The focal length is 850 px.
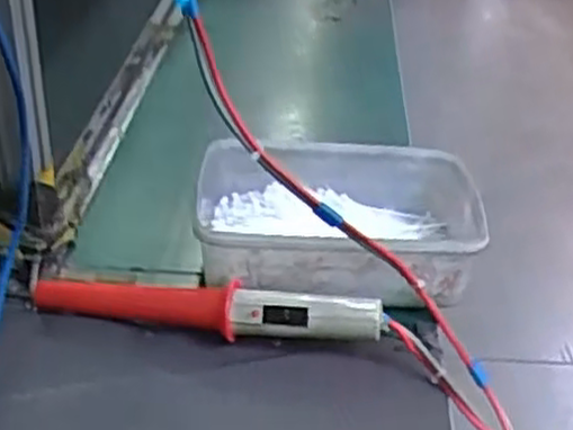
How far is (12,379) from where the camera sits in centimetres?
57.9

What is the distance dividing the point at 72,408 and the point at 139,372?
5.0 cm

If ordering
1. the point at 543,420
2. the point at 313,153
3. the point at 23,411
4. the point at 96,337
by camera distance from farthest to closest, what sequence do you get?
the point at 543,420 > the point at 313,153 > the point at 96,337 > the point at 23,411

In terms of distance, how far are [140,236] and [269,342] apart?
0.683ft

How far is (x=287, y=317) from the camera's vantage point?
0.589 meters

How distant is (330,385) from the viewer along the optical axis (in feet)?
1.902

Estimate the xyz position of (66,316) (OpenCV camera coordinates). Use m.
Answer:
(-0.161, 0.075, 0.635)

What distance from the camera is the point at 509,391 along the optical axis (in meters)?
1.662

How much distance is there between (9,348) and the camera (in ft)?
2.012

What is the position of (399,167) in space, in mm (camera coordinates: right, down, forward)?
(101, -43, 760)

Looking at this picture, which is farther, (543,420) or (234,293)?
(543,420)

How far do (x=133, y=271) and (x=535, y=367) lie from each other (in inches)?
48.33

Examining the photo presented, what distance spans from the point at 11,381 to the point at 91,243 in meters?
0.181

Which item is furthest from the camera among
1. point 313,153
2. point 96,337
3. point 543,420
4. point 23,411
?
point 543,420

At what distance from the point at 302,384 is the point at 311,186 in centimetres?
24.0

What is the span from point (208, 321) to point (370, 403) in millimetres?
130

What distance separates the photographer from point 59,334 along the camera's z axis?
2.045 feet

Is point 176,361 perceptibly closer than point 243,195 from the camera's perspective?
Yes

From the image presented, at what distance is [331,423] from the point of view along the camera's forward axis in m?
0.554

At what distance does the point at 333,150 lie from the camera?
754mm

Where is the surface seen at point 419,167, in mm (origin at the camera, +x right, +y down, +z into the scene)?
(119, -43, 757)

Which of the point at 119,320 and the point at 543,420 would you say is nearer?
the point at 119,320

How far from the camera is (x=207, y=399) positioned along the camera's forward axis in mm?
568
